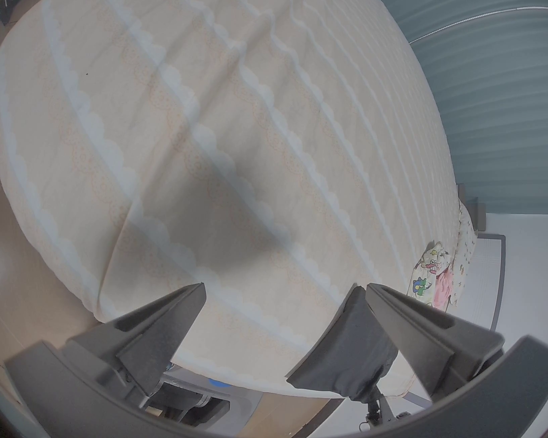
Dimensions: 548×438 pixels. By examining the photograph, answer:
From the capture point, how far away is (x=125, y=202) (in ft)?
0.341

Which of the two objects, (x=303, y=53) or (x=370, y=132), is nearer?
(x=303, y=53)

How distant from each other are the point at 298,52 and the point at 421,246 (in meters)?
0.550

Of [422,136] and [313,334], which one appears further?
[422,136]

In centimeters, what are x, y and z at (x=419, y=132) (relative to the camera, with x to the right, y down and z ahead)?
(44.2, -25.5, 38.8)

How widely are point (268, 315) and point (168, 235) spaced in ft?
0.407

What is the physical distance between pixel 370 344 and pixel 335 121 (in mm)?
385

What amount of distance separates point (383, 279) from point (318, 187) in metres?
0.241

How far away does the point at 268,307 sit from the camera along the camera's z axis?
17.0 centimetres

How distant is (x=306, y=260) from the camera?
0.190 m

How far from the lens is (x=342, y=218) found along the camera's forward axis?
215 millimetres

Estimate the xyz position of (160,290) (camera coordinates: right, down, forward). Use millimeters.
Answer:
(-90, 57, 120)

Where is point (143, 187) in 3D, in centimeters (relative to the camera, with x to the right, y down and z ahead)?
(-9.5, -2.1, 11.0)

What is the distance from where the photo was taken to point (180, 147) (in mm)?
120

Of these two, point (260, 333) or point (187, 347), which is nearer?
point (187, 347)

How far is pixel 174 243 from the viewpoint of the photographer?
12.5cm

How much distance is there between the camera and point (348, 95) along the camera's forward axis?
0.212m

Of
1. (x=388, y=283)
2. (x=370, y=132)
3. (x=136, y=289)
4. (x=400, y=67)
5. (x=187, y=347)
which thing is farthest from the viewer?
(x=400, y=67)

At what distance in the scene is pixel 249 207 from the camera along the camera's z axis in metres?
0.154

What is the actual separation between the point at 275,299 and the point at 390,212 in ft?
0.851

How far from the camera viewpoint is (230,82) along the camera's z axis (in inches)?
5.16

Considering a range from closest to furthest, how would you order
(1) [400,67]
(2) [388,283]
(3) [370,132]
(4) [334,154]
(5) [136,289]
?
(5) [136,289] < (4) [334,154] < (3) [370,132] < (2) [388,283] < (1) [400,67]

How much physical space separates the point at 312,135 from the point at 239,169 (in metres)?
0.097
